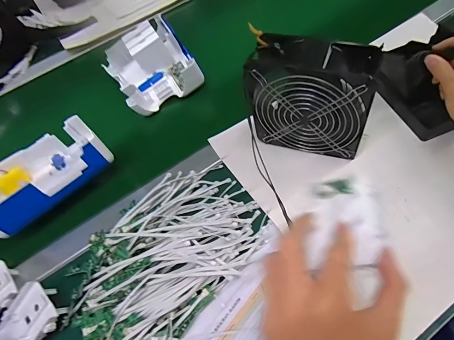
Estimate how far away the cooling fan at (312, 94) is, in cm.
39.7
